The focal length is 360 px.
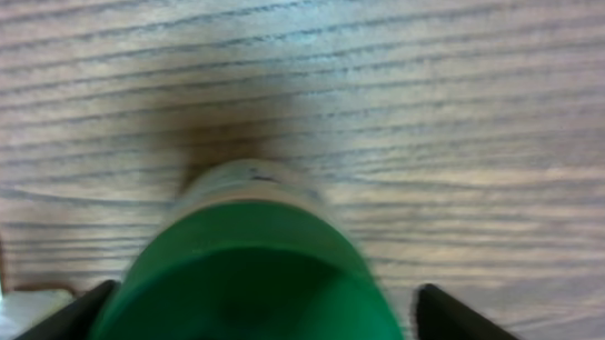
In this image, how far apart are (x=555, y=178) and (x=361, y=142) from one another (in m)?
0.089

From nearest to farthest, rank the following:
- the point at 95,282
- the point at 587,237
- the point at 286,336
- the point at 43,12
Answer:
the point at 286,336 < the point at 43,12 < the point at 95,282 < the point at 587,237

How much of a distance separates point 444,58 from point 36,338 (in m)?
0.154

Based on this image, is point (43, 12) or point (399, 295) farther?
point (399, 295)

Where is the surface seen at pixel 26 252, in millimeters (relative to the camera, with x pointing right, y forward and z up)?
(-114, 140, -34)

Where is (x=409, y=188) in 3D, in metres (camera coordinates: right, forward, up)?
(0.045, 0.156, -0.008)

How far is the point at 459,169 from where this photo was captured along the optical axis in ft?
0.516

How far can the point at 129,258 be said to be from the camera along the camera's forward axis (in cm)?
14.6

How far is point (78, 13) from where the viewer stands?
12.5 centimetres

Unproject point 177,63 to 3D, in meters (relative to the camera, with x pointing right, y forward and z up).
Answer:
(-0.047, 0.133, 0.040)

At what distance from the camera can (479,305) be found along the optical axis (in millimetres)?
173

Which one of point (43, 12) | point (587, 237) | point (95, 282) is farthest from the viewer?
point (587, 237)

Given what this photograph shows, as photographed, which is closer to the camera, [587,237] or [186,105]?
[186,105]

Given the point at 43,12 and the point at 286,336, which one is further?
the point at 43,12

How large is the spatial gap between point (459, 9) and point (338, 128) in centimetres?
6.5

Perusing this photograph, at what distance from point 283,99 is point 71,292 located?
4.74 inches

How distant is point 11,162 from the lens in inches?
5.20

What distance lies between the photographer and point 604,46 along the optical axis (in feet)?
0.507

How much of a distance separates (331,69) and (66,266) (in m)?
0.136

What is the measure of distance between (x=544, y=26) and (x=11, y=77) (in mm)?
207

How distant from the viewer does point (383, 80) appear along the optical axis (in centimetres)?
14.5

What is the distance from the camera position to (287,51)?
5.43 inches

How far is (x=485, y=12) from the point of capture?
0.145m
